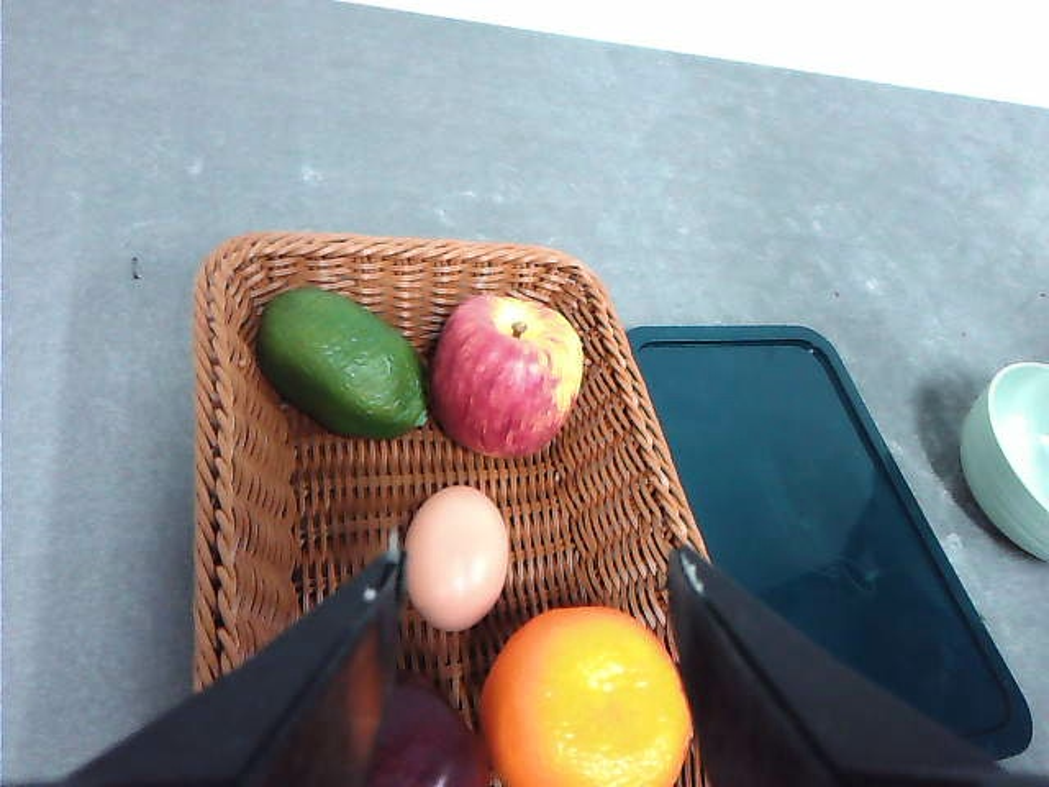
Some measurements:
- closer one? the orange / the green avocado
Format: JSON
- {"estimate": "orange"}
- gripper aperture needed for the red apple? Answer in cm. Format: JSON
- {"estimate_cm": 6.9}
